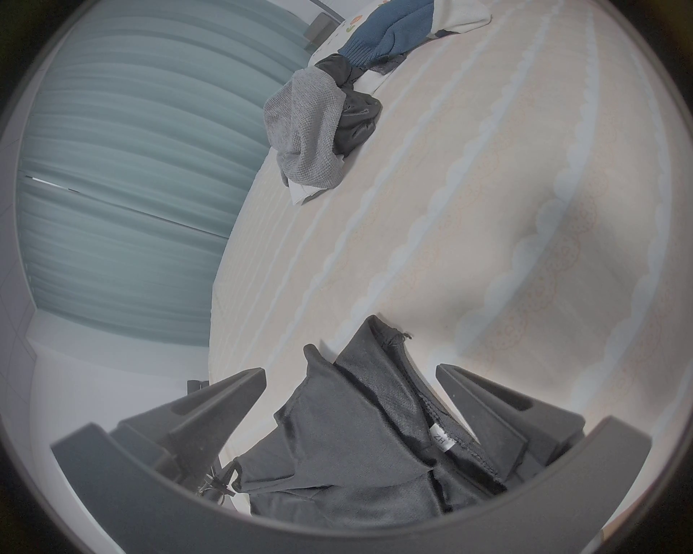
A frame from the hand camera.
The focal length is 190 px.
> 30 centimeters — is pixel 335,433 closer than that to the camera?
yep
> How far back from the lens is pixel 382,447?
11.3 centimeters
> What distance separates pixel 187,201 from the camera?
107.0 centimeters
